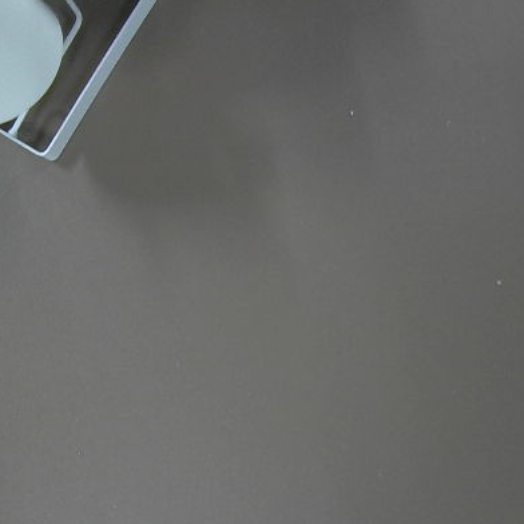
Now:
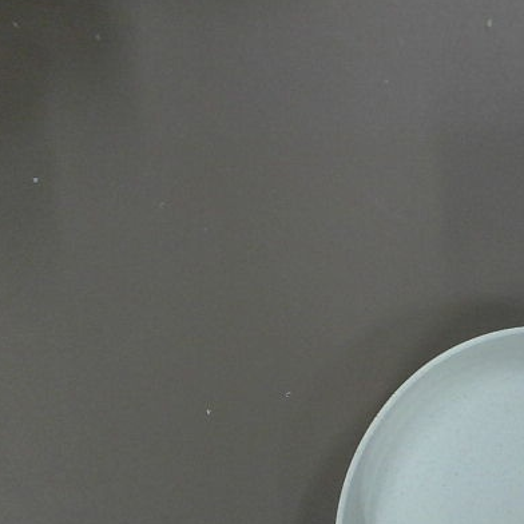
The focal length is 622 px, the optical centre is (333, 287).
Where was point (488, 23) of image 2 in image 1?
out of view
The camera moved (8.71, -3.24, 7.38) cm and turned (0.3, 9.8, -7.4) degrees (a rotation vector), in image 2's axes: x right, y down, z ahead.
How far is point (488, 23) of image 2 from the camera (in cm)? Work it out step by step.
Same point in image 1: out of view, so can't triangulate
Depth by eye ~ 36.7 cm
